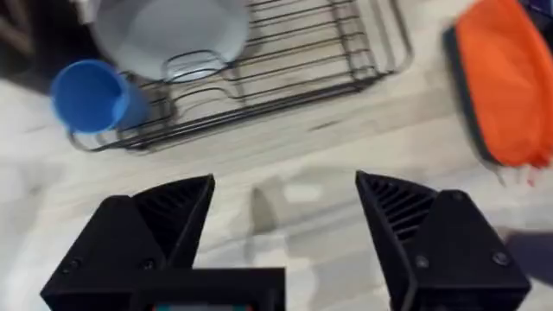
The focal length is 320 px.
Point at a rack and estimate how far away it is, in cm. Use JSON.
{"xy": [314, 59], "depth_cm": 46.5}
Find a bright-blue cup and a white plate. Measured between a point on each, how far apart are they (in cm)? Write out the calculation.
Bright-blue cup: pixel (100, 104), depth ≈ 39.0 cm
White plate: pixel (147, 30), depth ≈ 38.4 cm
Difference in the image plane ≈ 10.7 cm
Depth difference = 39.0 - 38.4 = 0.6 cm
Straight-line distance = sqrt(difference in the image plane^2 + depth difference^2) = sqrt(10.7^2 + 0.6^2) = 10.7 cm
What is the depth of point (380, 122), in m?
0.452
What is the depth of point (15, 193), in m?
0.428
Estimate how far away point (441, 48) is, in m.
0.473
